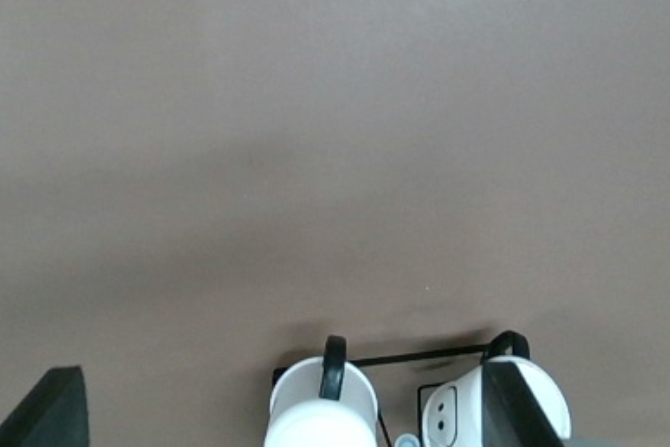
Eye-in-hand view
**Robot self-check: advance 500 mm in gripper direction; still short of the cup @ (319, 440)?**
Nope.

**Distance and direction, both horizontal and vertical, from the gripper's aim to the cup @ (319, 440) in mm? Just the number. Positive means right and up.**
[6, -210]

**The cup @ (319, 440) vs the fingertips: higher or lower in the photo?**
Lower.

